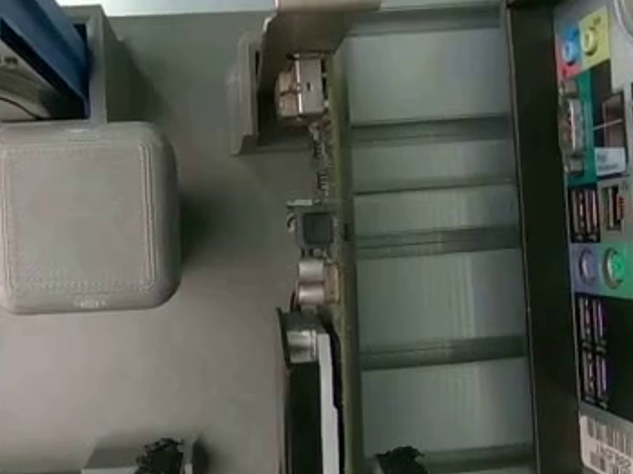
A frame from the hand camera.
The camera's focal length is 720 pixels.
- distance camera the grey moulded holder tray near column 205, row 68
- roughly 24.8 cm
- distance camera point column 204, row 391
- roughly 24.6 cm
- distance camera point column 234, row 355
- roughly 24.8 cm
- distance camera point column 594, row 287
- roughly 23.5 cm
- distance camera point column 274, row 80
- roughly 19.4 cm
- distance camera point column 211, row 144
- roughly 24.8 cm
